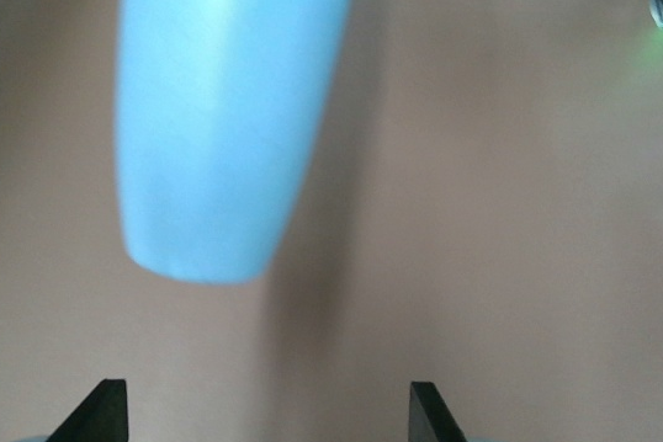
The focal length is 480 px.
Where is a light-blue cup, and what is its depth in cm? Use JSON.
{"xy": [232, 25], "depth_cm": 16.0}
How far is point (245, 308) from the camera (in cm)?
47.5
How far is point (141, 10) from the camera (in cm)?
16.7
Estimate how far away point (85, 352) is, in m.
0.443
